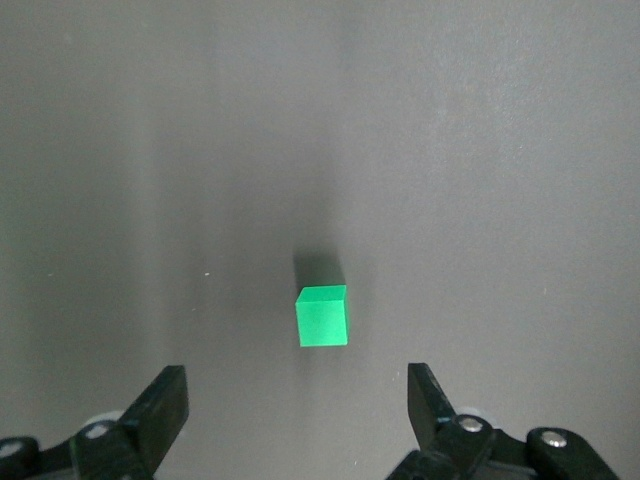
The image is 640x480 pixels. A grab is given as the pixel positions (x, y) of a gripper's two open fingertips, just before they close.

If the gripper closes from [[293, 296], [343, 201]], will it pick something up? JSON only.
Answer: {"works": false, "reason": "finger_hits_object"}

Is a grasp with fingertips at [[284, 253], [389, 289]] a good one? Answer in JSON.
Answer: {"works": false, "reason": "slips"}

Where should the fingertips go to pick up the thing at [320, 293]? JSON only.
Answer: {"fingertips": [[290, 311], [362, 307]]}

